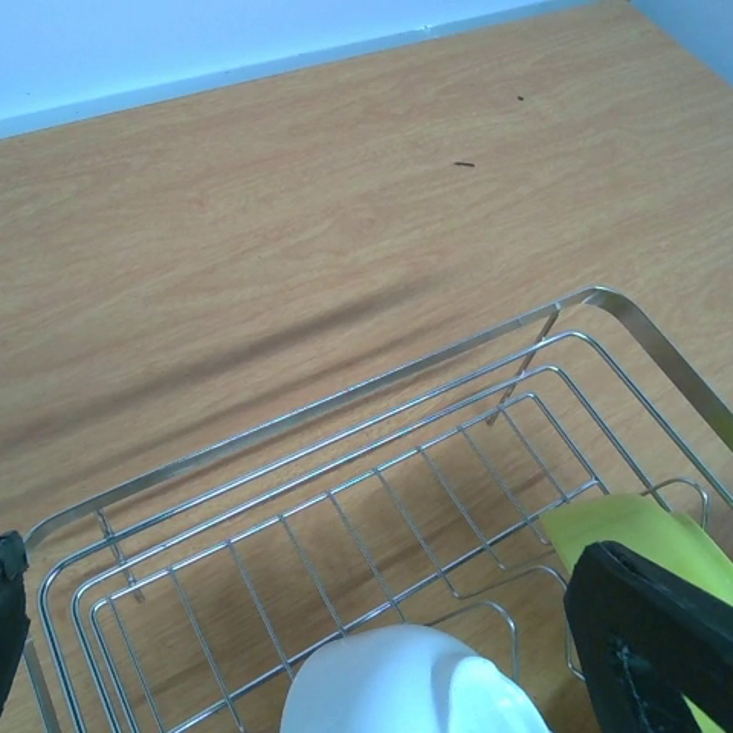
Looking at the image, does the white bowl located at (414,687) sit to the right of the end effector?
yes
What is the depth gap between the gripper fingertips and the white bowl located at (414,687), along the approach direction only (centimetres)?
5.7 centimetres ahead.
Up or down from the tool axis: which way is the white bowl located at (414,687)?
Move down.
